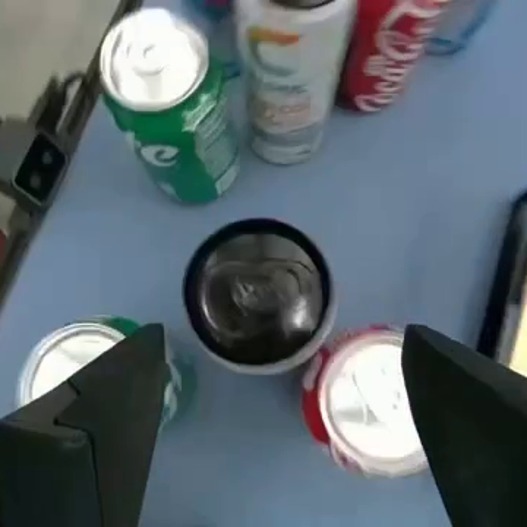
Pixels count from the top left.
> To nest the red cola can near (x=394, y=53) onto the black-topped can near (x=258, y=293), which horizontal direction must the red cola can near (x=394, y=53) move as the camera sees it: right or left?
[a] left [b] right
a
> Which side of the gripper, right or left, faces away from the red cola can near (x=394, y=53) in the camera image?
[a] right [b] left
b
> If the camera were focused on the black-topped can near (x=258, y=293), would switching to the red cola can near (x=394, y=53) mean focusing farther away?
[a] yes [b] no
a
